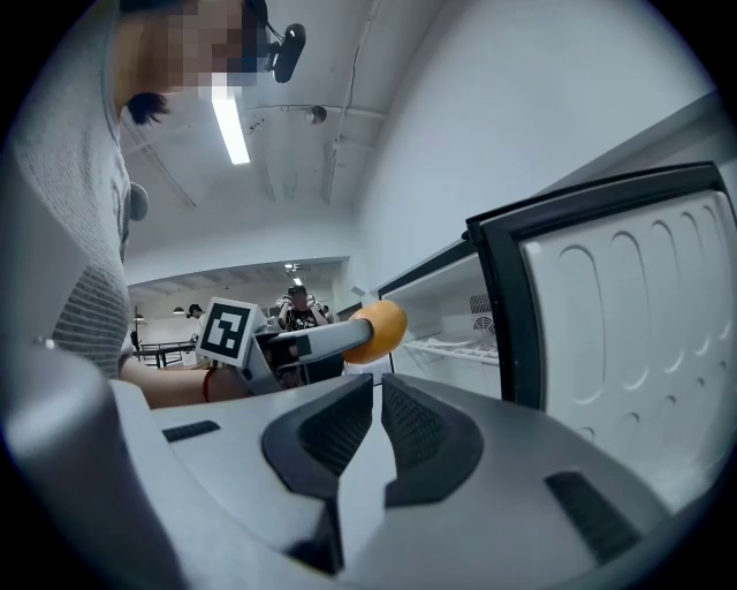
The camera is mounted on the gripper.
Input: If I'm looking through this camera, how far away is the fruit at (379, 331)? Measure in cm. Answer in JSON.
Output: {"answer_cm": 18.1}
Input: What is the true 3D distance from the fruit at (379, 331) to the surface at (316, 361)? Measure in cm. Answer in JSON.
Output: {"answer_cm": 7.4}
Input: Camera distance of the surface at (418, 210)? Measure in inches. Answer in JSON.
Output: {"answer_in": 46.1}
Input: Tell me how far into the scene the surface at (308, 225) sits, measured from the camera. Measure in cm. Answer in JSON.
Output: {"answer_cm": 245.4}
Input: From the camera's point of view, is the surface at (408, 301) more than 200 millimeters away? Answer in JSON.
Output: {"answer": true}
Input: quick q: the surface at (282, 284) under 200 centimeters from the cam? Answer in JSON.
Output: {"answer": false}
